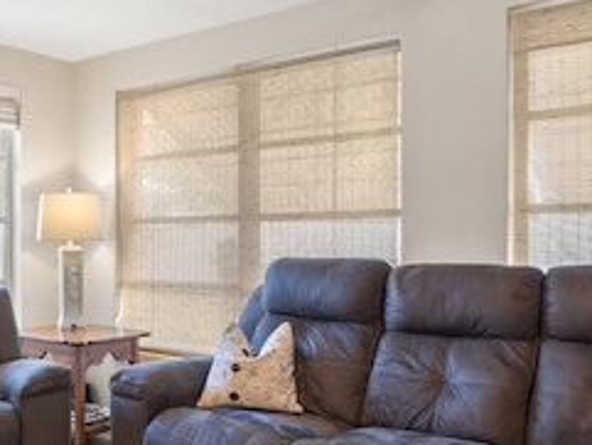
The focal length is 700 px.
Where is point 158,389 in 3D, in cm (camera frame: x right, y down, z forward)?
(-56, 67, 270)

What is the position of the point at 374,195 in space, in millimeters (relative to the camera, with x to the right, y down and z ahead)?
(367, -119, 3496)

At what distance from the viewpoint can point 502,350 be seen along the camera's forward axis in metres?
2.60

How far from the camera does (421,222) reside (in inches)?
130

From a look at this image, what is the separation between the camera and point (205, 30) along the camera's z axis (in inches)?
160

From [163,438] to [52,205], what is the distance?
2.01m

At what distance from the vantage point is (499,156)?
122 inches

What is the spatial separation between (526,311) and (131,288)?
2596mm

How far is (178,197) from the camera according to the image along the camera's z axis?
4201 mm

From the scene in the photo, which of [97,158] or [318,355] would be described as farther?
[97,158]

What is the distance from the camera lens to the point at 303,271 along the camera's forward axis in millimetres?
3096

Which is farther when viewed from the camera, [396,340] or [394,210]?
[394,210]

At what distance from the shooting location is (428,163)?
130 inches

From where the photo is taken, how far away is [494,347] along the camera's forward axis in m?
2.61

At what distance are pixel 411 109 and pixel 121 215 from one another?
2.04 meters

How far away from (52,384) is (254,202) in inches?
60.8

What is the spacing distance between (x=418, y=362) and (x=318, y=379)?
418 mm

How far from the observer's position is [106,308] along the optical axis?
445 centimetres

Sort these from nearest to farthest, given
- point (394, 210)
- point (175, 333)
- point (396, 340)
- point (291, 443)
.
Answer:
1. point (291, 443)
2. point (396, 340)
3. point (394, 210)
4. point (175, 333)

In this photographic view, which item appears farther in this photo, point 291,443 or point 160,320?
point 160,320

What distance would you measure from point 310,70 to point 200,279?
1.34 metres

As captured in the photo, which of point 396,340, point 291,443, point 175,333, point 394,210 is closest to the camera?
point 291,443

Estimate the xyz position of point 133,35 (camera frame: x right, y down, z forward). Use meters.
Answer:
(-0.97, -1.09, 4.14)
